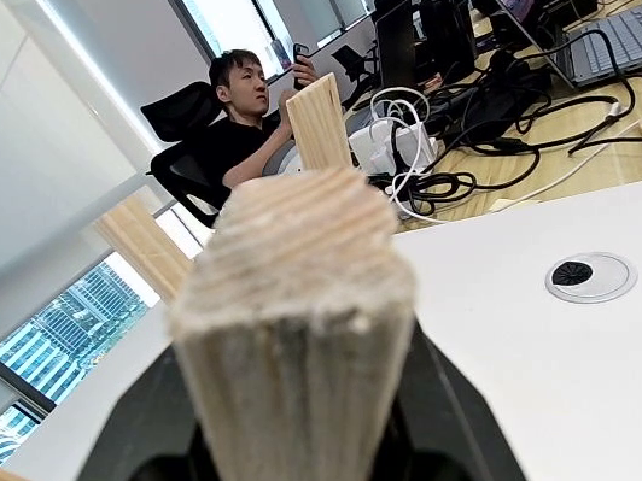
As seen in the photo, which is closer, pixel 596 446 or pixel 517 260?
pixel 596 446

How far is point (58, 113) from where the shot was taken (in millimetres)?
1540

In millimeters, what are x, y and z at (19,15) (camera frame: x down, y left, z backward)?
(-917, 1224, -1469)

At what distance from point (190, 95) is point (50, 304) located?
0.994m

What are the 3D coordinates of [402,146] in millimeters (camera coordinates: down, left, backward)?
(-141, -122, -573)

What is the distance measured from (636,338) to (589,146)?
0.304 metres

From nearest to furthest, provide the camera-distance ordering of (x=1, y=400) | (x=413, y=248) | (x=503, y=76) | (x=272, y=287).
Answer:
1. (x=272, y=287)
2. (x=413, y=248)
3. (x=503, y=76)
4. (x=1, y=400)

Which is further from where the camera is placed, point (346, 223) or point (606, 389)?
point (606, 389)

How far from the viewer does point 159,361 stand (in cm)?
7.0

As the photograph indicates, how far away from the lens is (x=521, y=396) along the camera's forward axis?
0.244m

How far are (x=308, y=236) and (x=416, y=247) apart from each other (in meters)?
0.403

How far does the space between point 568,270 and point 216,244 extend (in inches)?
13.20

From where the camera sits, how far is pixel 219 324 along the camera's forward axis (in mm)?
48

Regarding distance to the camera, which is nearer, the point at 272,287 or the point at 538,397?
the point at 272,287

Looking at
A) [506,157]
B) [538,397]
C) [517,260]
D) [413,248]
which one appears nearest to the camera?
[538,397]

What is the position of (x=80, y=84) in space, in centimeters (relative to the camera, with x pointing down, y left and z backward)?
(-68.3, 106.0, -160.5)

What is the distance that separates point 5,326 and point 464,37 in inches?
69.27

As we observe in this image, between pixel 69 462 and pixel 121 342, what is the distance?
0.266 m

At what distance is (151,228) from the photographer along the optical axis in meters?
0.196

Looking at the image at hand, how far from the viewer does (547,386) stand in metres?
0.242

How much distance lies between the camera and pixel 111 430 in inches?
2.22

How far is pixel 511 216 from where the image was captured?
407 mm

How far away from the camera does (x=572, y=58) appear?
2.227 ft
